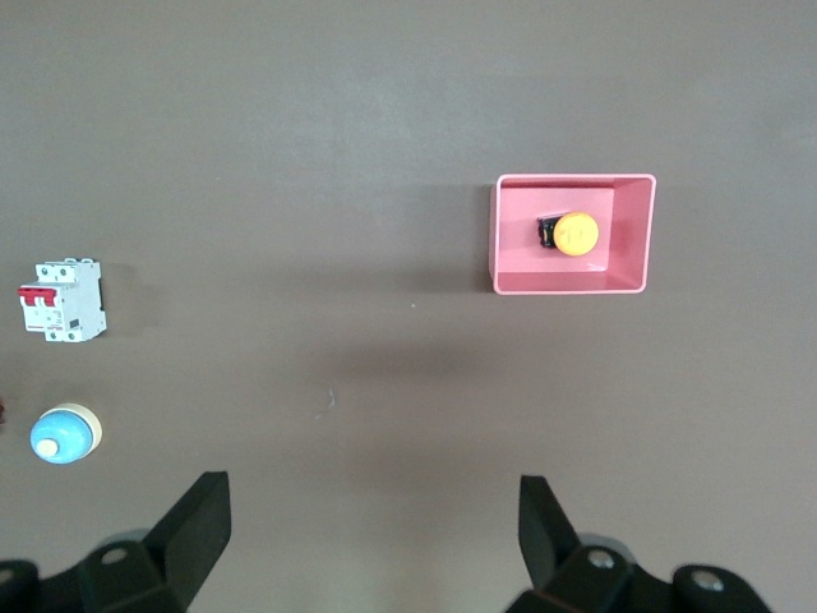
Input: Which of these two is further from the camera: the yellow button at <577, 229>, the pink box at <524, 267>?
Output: That's the pink box.
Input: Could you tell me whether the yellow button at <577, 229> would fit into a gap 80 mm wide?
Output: Yep
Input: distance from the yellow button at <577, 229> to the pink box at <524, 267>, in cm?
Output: My estimate is 10 cm.
